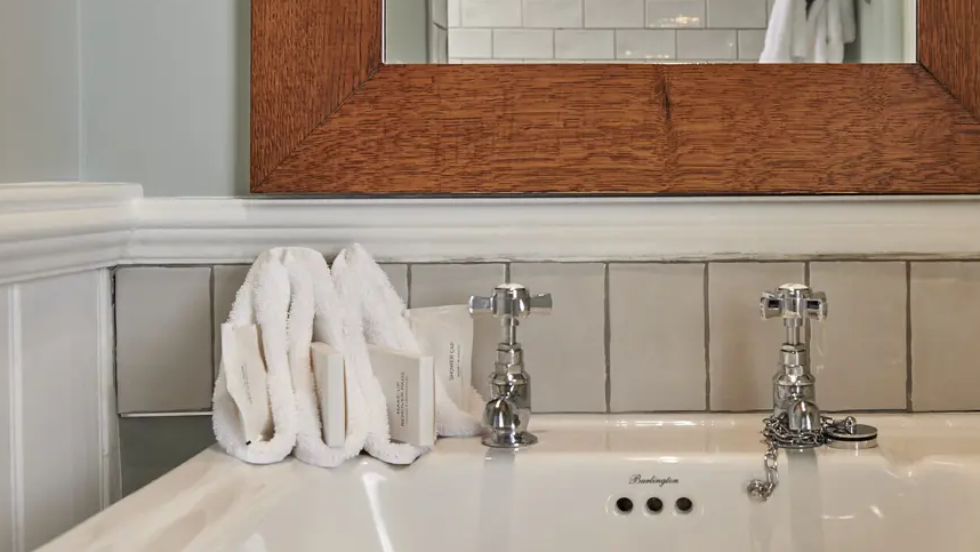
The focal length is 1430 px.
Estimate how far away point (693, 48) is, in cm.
109.8
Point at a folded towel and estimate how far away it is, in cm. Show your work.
Pixel: (274, 350)
Edges: (254, 462), (274, 249)
Size in pixels = √((274 - 254)² + (462 - 249)²) = 214 px
Real size ≈ 14.8 cm
Distance = focal length × real size / size in pixels = 1430 × 14.8 / 214 = 98.9 cm
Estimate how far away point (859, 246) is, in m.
1.094
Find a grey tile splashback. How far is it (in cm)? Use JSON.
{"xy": [740, 350], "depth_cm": 109.8}
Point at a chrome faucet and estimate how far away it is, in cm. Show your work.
Pixel: (508, 367)
Edges: (507, 447), (511, 285)
Size in pixels = √((511 - 507)² + (447 - 285)²) = 162 px
Real size ≈ 11.7 cm
Distance = focal length × real size / size in pixels = 1430 × 11.7 / 162 = 103.3 cm
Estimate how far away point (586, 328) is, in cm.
109.9
